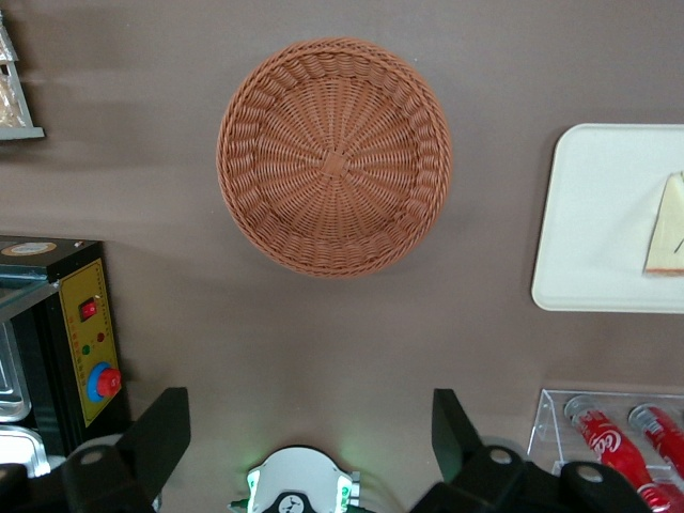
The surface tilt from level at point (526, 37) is 0°.
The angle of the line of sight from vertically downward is 18°.
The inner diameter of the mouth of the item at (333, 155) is 0.273m.
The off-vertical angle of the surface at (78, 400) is 11°.
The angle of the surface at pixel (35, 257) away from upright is 1°.
